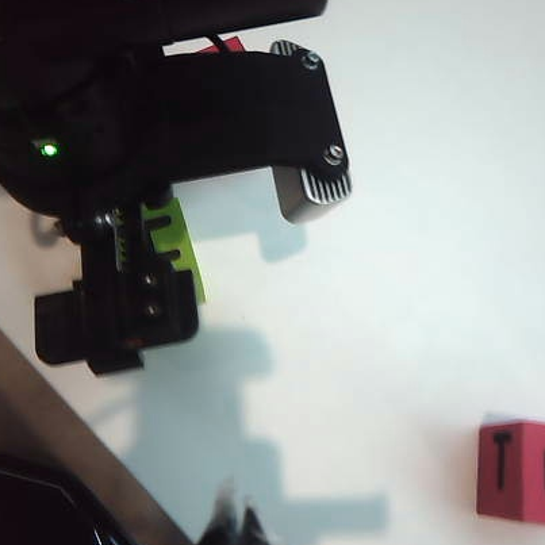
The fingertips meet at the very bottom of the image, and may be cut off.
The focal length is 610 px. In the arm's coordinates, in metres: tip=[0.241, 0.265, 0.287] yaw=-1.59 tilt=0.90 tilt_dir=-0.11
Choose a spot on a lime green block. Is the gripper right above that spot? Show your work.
Lime green block: pixel (172, 237)
Where the gripper would land: (229, 507)
Offset right in the picture ≈ -0.039 m
Offset up in the picture ≈ 0.134 m
Picture right, in the arm's axes = (cos(yaw), sin(yaw)) = (cos(-1.59), sin(-1.59)) = (-0.019, -1.000)
Picture up, in the arm's axes = (-sin(yaw), cos(yaw)) = (1.000, -0.019)
Move = offset right * picture right + offset up * picture up = -0.039 * (-0.019, -1.000) + 0.134 * (1.000, -0.019) = (0.135, 0.036) m
Target = tip + move = (0.241, 0.265) + (0.135, 0.036) = (0.376, 0.301) m
Length of the move = sqrt(0.135^2 + 0.036^2) = 0.140 m
Lined up (within 0.02 m)? 0.140 >= 0.02, so no
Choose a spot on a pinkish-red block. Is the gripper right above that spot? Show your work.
Pinkish-red block: pixel (541, 472)
Where the gripper would land: (229, 507)
Offset right in the picture ≈ 0.154 m
Offset up in the picture ≈ 0.020 m
Picture right, in the arm's axes = (cos(yaw), sin(yaw)) = (cos(-1.59), sin(-1.59)) = (-0.019, -1.000)
Picture up, in the arm's axes = (-sin(yaw), cos(yaw)) = (1.000, -0.019)
Move = offset right * picture right + offset up * picture up = 0.154 * (-0.019, -1.000) + 0.020 * (1.000, -0.019) = (0.017, -0.154) m
Target = tip + move = (0.241, 0.265) + (0.017, -0.154) = (0.258, 0.111) m
Length of the move = sqrt(0.017^2 + (-0.154)^2) = 0.155 m
Lined up (within 0.02 m)? 0.155 >= 0.02, so no
